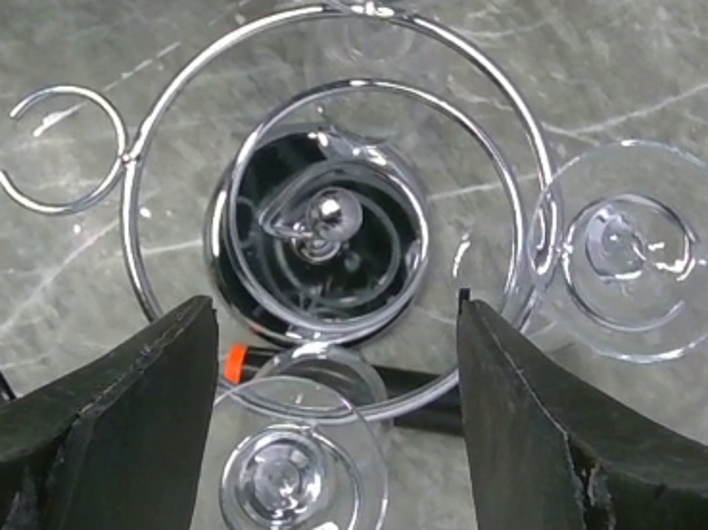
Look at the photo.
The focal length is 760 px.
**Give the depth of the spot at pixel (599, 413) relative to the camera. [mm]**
88mm

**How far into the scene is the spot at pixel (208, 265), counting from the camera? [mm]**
491mm

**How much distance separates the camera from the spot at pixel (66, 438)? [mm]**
81mm

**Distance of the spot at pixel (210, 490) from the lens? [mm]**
254mm

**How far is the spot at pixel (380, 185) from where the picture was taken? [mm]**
482mm

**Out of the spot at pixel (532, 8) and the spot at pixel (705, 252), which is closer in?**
the spot at pixel (705, 252)

